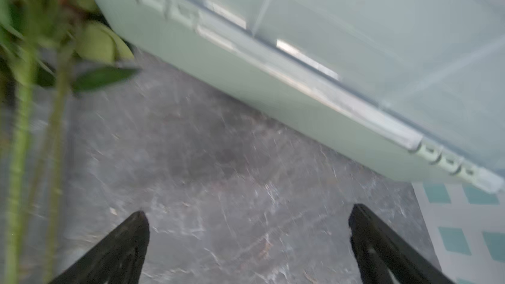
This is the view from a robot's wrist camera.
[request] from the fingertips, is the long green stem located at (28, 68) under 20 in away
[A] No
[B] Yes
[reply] B
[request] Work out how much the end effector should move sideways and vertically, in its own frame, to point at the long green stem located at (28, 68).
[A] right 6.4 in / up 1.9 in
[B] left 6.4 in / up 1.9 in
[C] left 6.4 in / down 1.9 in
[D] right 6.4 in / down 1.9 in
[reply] B
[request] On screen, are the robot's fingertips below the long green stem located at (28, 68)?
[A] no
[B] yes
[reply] B
